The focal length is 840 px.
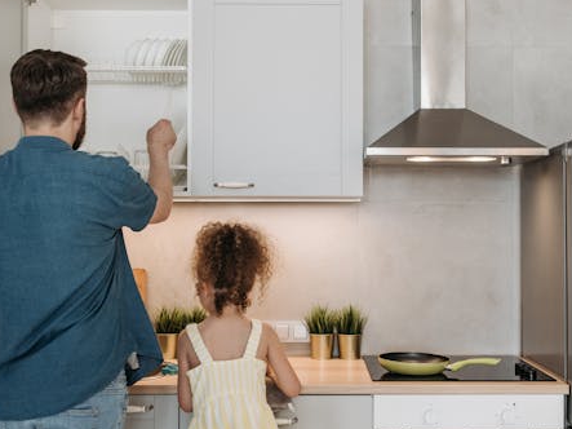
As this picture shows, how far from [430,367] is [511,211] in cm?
80

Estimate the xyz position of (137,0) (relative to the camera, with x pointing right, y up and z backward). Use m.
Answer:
(-0.53, 0.77, -3.09)

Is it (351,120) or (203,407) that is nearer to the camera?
(203,407)

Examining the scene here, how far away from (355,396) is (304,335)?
0.59 metres

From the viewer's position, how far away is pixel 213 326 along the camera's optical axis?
8.29 ft

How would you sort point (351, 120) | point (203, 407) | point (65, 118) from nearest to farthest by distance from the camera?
point (65, 118) < point (203, 407) < point (351, 120)

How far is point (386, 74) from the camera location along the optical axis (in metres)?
3.25

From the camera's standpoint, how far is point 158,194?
91.4 inches

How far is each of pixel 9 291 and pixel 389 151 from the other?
4.30ft

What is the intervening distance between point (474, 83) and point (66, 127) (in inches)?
69.4

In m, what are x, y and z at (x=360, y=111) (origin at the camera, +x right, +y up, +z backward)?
(0.26, 0.36, -2.91)

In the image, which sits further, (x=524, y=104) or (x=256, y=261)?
(x=524, y=104)

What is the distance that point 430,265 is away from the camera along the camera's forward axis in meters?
3.25

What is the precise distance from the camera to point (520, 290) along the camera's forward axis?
126 inches

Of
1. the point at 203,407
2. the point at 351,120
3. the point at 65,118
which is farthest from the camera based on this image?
the point at 351,120

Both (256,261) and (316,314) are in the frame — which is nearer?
(256,261)

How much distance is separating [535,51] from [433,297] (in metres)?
1.04

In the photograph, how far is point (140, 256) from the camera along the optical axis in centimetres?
329

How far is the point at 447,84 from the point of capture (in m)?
3.04

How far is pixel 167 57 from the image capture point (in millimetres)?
3050

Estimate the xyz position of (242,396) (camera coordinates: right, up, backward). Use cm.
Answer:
(-12, -52, -244)

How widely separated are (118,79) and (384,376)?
1.44m

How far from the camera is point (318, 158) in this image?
9.61 feet
